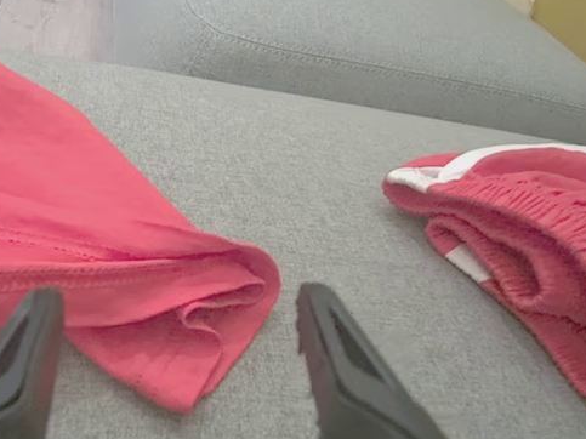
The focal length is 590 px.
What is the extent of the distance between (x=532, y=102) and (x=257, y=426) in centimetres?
61.0

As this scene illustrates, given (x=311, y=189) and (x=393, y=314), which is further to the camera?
(x=311, y=189)

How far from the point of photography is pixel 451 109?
65.5cm

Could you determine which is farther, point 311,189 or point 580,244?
point 311,189

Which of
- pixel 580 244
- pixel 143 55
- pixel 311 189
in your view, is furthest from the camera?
pixel 143 55

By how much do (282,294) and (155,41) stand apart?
477 millimetres

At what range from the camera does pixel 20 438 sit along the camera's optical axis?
72 millimetres

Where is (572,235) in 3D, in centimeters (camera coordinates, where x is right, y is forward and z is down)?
(9.4, 22.2, 0.6)

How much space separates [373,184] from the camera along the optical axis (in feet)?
1.00

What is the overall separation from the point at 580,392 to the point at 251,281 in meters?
0.13

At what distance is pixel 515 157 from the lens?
0.28 metres

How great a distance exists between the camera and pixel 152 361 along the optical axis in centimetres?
16.4

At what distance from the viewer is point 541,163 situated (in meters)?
0.28

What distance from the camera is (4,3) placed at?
1.27 metres

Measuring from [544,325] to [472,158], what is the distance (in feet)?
0.26

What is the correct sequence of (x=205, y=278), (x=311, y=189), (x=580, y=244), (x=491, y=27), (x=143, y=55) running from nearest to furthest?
1. (x=205, y=278)
2. (x=580, y=244)
3. (x=311, y=189)
4. (x=143, y=55)
5. (x=491, y=27)

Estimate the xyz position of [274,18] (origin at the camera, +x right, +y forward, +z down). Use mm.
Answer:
(-20, 597, -196)

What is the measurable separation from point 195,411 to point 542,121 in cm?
62.9

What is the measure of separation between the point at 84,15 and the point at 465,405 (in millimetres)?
1379

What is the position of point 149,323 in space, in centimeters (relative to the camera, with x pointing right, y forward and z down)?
(-4.3, 17.4, 3.2)

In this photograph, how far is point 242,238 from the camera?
0.767 ft

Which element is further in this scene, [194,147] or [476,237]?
[194,147]

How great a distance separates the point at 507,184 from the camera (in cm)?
25.0
